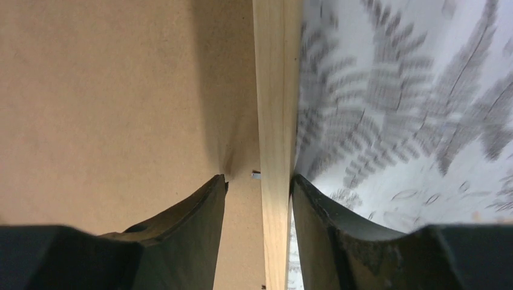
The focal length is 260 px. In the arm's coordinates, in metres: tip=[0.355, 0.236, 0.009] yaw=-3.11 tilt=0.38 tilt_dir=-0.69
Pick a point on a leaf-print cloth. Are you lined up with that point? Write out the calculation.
Leaf-print cloth: at (405, 144)
Where the gripper would land: (257, 180)
Offset right in the picture ≈ 0.070 m
Offset up in the picture ≈ 0.032 m
Picture right, in the arm's axes = (cos(yaw), sin(yaw)) = (cos(-3.11), sin(-3.11)) = (-1.000, -0.032)
Picture up, in the arm's axes = (-sin(yaw), cos(yaw)) = (0.032, -1.000)
Move = offset right × picture right + offset up × picture up = 0.070 × (-1.000, -0.032) + 0.032 × (0.032, -1.000) = (-0.069, -0.034) m
New position = tip + move = (0.355, 0.236) + (-0.069, -0.034) = (0.286, 0.202) m
Distance to move = √((-0.069)² + (-0.034)²) = 0.077 m
Lined up (within 0.02 m)? 0.077 ≥ 0.02, so no
